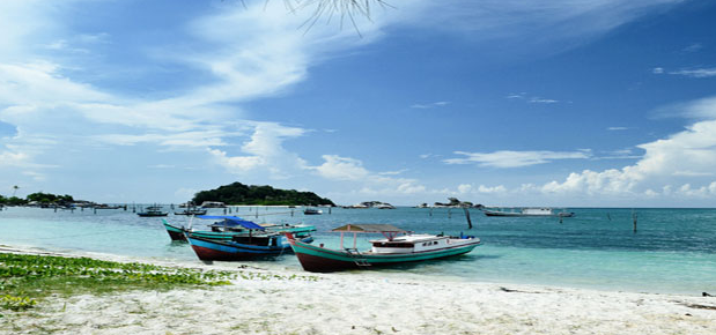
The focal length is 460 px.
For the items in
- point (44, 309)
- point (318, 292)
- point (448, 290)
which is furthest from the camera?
point (448, 290)

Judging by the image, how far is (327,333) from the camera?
23.3 feet

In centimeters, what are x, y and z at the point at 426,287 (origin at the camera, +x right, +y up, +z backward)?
(214, -371, -1450)

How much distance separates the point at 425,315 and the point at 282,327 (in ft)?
9.04

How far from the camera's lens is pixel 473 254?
32.5 m

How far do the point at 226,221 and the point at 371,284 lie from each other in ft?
59.7

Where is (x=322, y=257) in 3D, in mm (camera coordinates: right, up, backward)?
(-1679, -4273, -22483)

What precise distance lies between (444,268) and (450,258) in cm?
348

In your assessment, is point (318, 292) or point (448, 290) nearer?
point (318, 292)

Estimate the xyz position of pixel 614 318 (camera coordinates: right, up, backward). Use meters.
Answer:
(5.03, -2.95, -8.99)

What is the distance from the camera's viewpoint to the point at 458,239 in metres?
28.8

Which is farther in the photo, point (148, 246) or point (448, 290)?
point (148, 246)

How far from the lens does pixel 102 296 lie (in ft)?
30.1

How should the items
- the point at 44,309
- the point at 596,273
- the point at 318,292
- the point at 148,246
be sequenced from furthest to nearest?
the point at 148,246 → the point at 596,273 → the point at 318,292 → the point at 44,309

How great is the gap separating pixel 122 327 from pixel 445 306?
6066mm

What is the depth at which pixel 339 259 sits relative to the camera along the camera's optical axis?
74.0ft

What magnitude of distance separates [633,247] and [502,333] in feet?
137

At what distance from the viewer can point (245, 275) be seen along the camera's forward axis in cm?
1508

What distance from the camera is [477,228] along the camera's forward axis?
2914 inches

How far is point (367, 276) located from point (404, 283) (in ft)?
17.3

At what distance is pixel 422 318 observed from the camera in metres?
8.43

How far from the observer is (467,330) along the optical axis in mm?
7449

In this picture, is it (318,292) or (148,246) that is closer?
(318,292)
